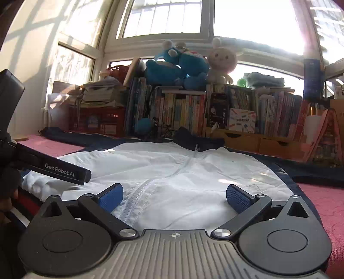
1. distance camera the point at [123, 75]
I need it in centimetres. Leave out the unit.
69
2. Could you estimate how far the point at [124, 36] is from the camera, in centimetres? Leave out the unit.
89
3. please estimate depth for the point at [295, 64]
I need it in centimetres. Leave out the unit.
64
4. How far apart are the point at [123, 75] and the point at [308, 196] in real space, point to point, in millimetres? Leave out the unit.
815
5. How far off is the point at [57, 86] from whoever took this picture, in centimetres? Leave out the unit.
64
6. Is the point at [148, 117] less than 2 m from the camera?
Yes.
